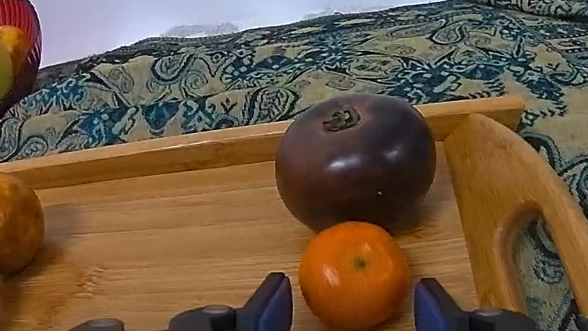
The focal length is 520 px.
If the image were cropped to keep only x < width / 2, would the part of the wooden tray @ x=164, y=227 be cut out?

No

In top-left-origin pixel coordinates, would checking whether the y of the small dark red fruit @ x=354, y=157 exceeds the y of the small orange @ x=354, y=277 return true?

No

